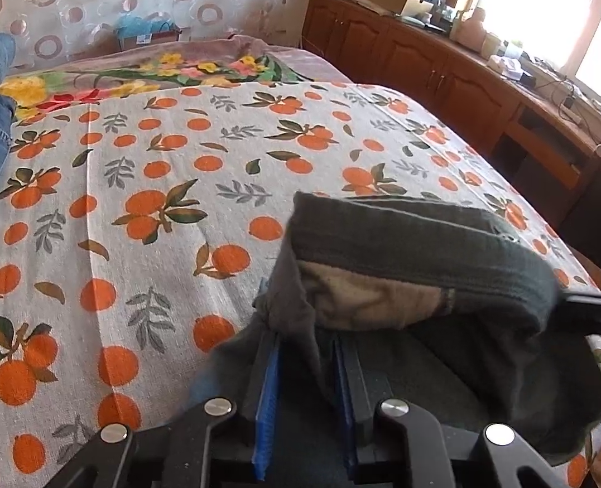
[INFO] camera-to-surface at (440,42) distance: 49.1 inches.
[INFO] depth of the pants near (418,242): 4.8 inches.
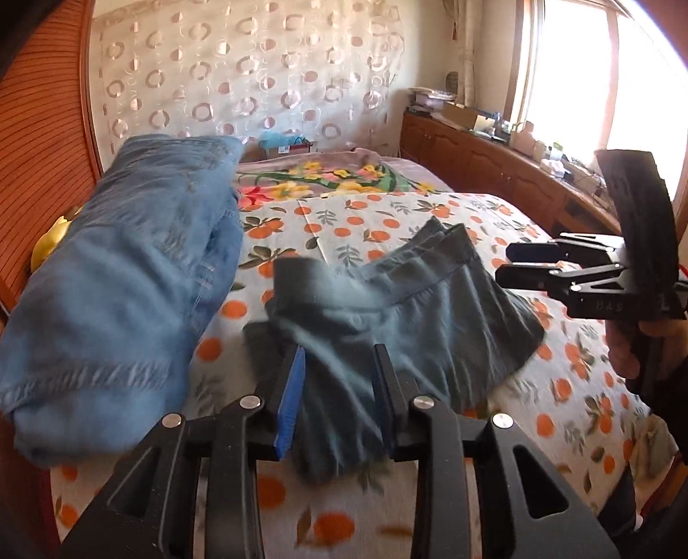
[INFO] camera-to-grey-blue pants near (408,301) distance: 7.7 inches.
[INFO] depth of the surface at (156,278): 4.6 inches.
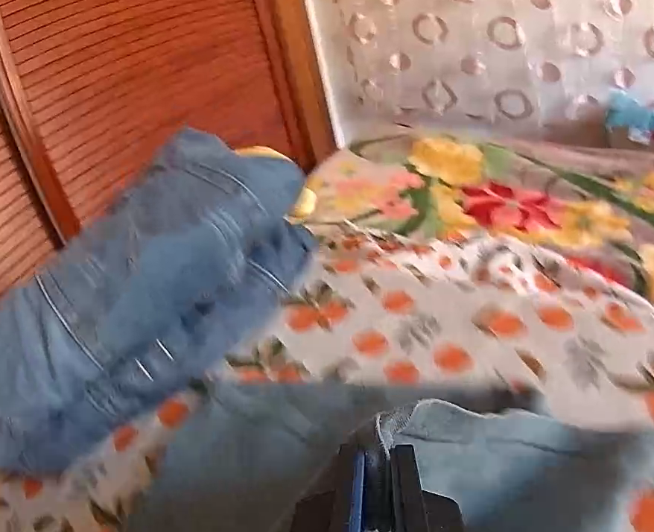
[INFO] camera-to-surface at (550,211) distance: 34.5 inches.
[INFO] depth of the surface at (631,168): 37.4 inches.
